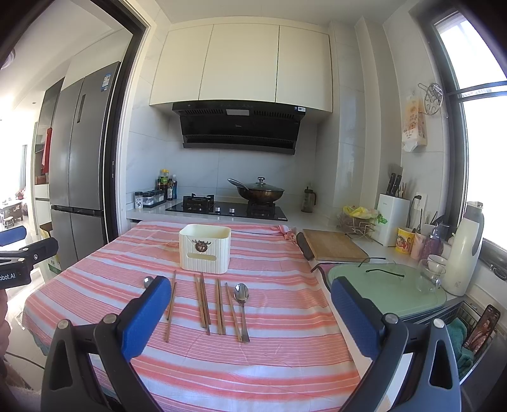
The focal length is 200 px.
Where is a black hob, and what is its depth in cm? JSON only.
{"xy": [203, 205], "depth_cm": 129.3}
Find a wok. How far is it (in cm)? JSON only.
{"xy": [257, 192], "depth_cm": 119.0}
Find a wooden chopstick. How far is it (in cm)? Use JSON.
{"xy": [234, 319], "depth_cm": 41.7}
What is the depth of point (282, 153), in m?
1.52
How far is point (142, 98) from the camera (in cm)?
97.2
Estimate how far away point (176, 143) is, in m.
1.52
